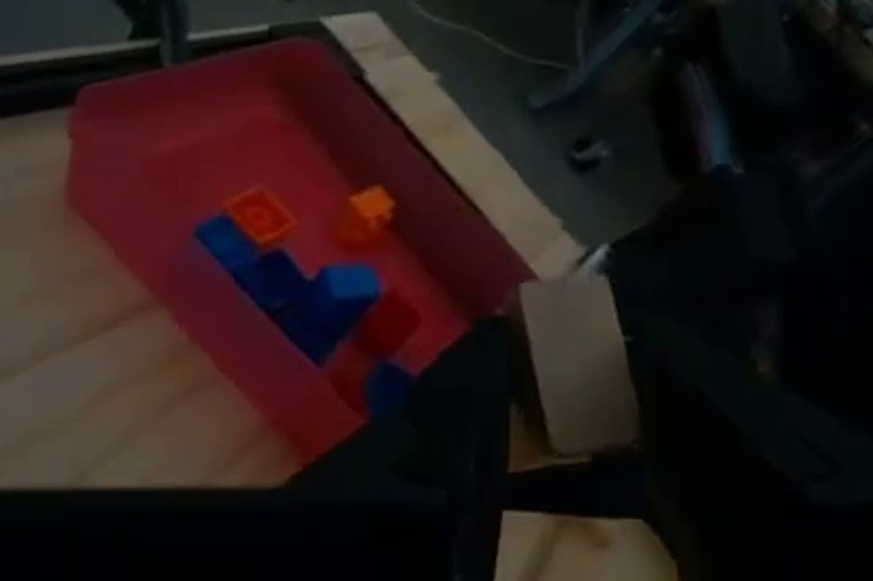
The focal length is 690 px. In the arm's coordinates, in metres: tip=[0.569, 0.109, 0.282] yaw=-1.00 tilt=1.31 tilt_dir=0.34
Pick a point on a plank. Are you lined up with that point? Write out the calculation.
Plank: pixel (569, 341)
Spot straight below the gripper: below the picture
Error right in the picture ≈ -0.007 m
Error up in the picture ≈ -0.006 m, ignoring height (the point only appears above the landing spot because of the viewpoint)
Picture right, in the arm's axes = (cos(yaw), sin(yaw)) = (cos(-1.00), sin(-1.00)) = (0.540, -0.841)
Picture up, in the arm's axes = (-sin(yaw), cos(yaw)) = (0.841, 0.540)
Move = error right × picture right + error up × picture up = -0.007 × (0.540, -0.841) + (-0.006) × (0.841, 0.540) = (-0.009, 0.003) m
Goal = tip + move = (0.569, 0.109) + (-0.009, 0.003) = (0.560, 0.112) m
Length of the move = √((-0.009)² + 0.003²) = 0.009 m
Lined up (within 0.02 m)? 0.009 < 0.02, so yes
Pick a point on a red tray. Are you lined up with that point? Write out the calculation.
Red tray: pixel (205, 150)
Spot straight below the gripper: below the picture
Error right in the picture ≈ -0.060 m
Error up in the picture ≈ 0.301 m
Picture right, in the arm's axes = (cos(yaw), sin(yaw)) = (cos(-1.00), sin(-1.00)) = (0.540, -0.841)
Picture up, in the arm's axes = (-sin(yaw), cos(yaw)) = (0.841, 0.540)
Move = error right × picture right + error up × picture up = -0.060 × (0.540, -0.841) + 0.301 × (0.841, 0.540) = (0.221, 0.213) m
Goal = tip + move = (0.569, 0.109) + (0.221, 0.213) = (0.790, 0.322) m
Length of the move = √(0.221² + 0.213²) = 0.307 m
Lined up (within 0.02 m)? 0.307 ≥ 0.02, so no
